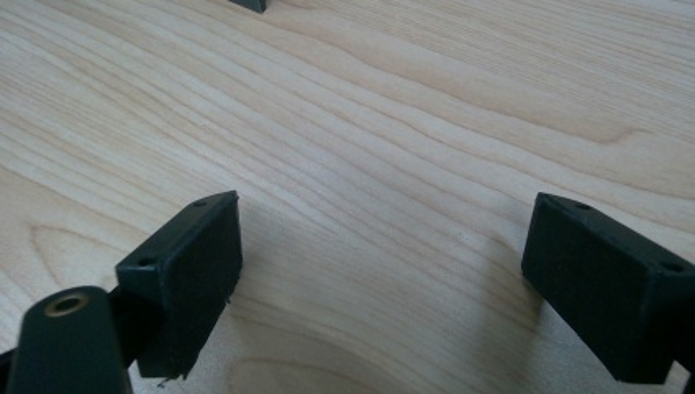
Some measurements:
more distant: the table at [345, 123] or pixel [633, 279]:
The table at [345, 123].
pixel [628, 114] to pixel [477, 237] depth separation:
21mm.
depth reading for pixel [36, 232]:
109mm.
